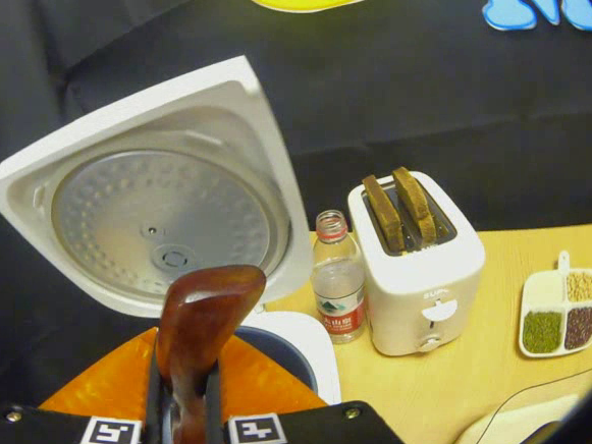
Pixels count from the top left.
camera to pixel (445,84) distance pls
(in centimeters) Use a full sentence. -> Pixel (445,84) has a depth from the camera of 44.4 centimeters.
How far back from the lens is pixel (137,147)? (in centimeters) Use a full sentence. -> From where the picture was taken, pixel (137,147) is about 16.3 centimeters away.
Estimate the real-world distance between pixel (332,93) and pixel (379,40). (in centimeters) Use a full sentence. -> distance from pixel (332,93) to pixel (379,40) is roughly 13.1 centimeters
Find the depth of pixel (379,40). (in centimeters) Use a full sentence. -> The distance between the lens and pixel (379,40) is 42.8 centimeters.
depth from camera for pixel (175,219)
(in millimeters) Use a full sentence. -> Seen from the camera, pixel (175,219) lies at a depth of 204 millimeters.
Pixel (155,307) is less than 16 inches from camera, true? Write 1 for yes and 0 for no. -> 1
